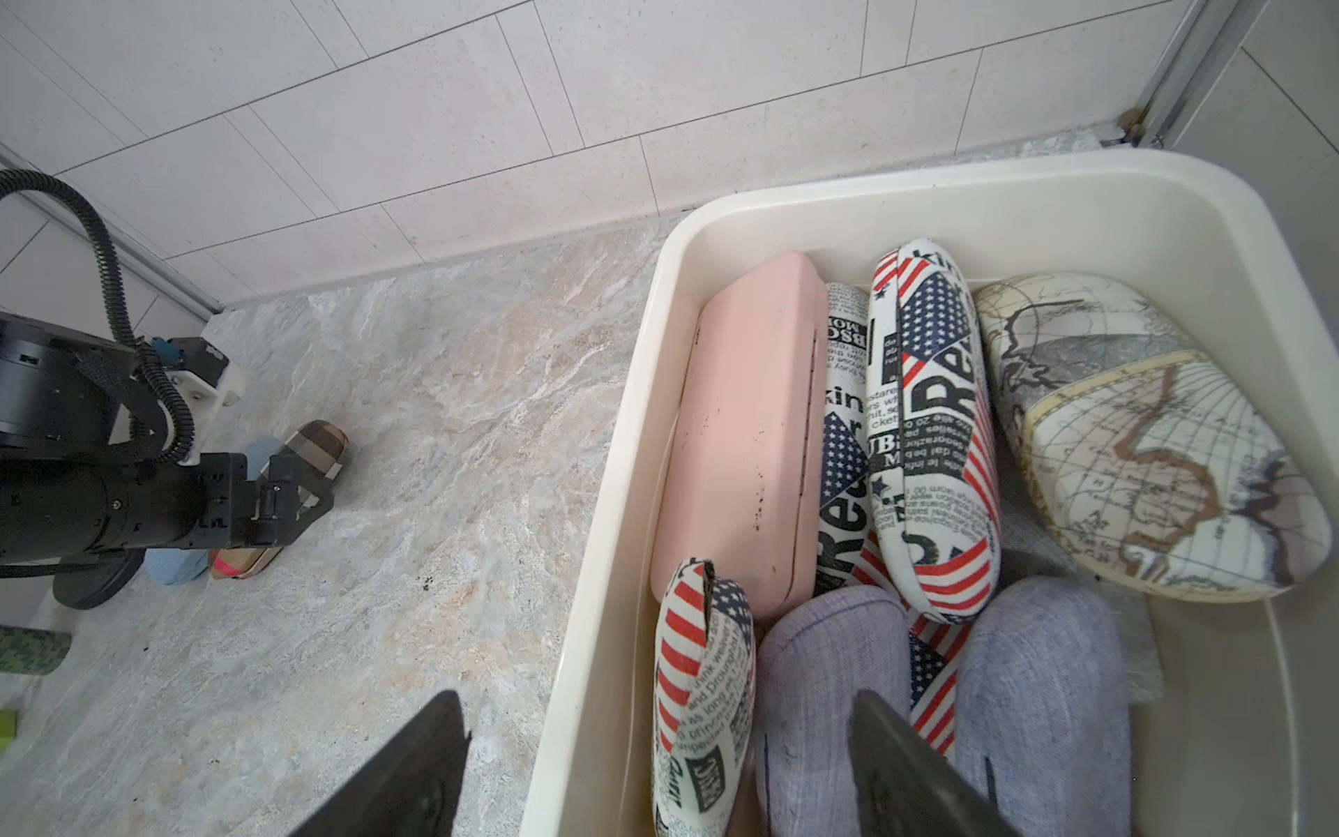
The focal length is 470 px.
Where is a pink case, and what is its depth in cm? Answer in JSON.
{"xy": [738, 434], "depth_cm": 20.1}
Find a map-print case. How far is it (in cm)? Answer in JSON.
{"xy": [1144, 434], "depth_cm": 15.0}
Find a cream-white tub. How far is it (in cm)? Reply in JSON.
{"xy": [630, 434], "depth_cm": 20.5}
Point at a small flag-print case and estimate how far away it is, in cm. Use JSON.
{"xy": [704, 688], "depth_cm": 11.9}
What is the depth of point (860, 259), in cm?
25.5
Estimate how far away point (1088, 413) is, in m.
0.163
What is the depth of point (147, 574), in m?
0.515
